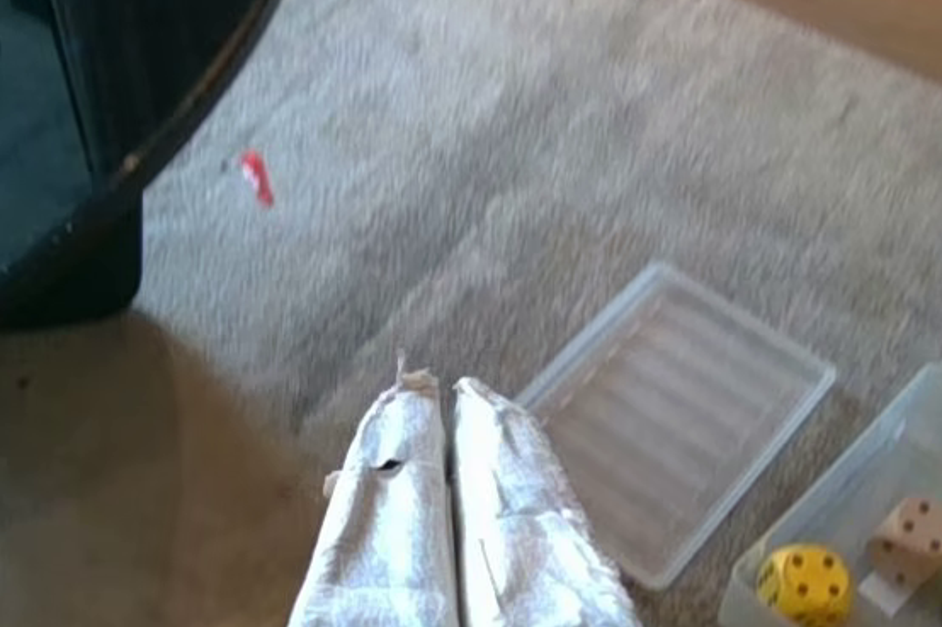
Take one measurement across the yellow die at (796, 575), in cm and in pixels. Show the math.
Actual size ≈ 6.5 cm
Edges: (767, 557), (849, 610)
Apparent size = √((849 - 767)² + (610 - 557)²) = 98 px
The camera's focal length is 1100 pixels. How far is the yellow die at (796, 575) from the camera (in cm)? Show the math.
Depth = focal length × actual size / apparent size = 1100 × 6.5 / 98 = 73.0 cm
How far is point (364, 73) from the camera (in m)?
1.118
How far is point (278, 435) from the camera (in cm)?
89.2
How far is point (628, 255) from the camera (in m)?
0.992
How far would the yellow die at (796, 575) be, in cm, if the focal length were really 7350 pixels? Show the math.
Depth = focal length × actual size / apparent size = 7350 × 6.5 / 98 = 487.5 cm
